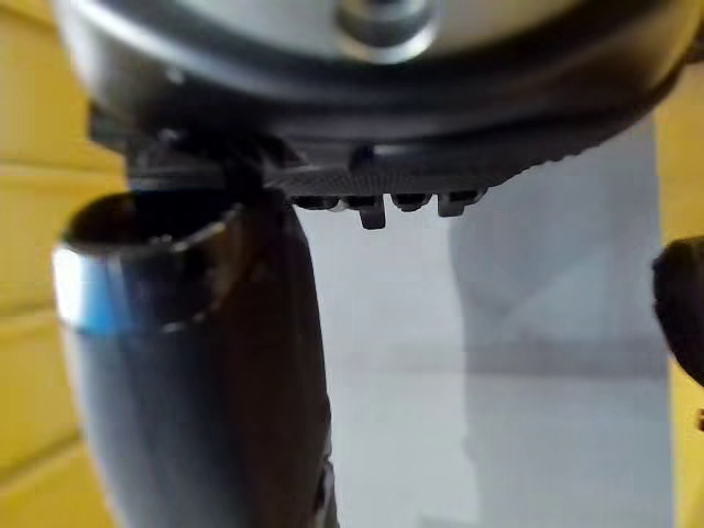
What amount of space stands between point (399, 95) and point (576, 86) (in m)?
0.039

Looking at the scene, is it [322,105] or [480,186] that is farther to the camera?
[480,186]

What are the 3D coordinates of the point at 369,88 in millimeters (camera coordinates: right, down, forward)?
(2, -35, 64)

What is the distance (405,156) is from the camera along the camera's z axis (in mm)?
77

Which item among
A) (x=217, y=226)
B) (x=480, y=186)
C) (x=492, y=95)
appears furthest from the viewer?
(x=480, y=186)

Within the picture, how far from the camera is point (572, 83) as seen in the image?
70 mm

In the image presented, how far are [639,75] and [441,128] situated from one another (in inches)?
1.57

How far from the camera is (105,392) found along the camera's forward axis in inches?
1.79

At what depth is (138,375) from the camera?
0.045m

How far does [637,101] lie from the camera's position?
7.1cm

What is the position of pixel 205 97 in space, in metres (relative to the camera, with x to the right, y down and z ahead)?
(-0.028, -0.031, 0.060)

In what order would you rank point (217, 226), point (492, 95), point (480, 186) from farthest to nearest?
1. point (480, 186)
2. point (492, 95)
3. point (217, 226)

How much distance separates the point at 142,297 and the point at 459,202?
0.336 ft

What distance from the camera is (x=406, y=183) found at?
0.088 meters

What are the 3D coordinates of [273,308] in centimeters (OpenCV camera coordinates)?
(-1.4, 0.6, 5.6)

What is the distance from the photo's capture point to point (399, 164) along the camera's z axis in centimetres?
7.9

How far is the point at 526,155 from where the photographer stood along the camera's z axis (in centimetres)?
7.9

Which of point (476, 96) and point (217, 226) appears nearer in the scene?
point (217, 226)

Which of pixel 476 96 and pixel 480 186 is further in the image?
pixel 480 186

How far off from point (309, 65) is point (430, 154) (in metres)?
0.032

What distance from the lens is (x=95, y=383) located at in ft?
0.147
